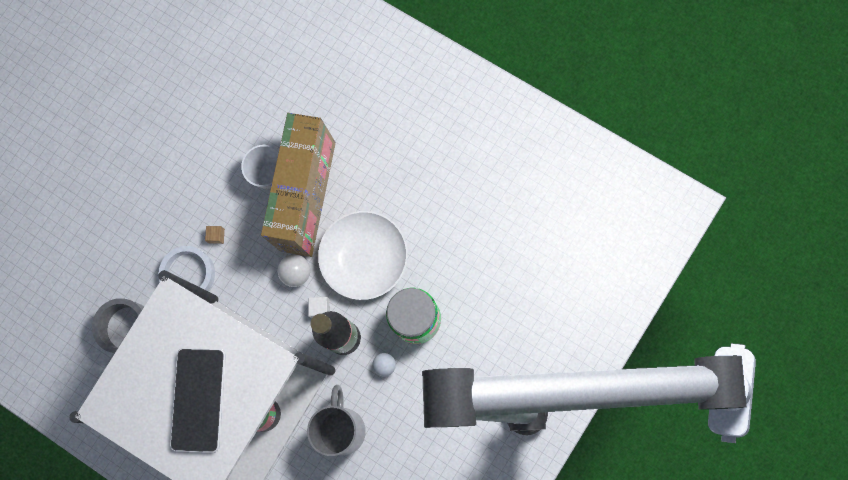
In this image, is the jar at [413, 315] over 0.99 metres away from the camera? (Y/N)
Y
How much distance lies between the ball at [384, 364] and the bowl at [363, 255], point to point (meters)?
0.20
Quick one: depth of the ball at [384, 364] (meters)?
1.84
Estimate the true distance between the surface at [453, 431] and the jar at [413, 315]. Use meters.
0.22
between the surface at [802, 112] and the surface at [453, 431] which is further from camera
surface at [802, 112]
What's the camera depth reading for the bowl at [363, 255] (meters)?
1.91
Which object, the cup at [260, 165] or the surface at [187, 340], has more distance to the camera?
cup at [260, 165]
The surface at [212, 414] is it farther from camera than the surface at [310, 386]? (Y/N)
N
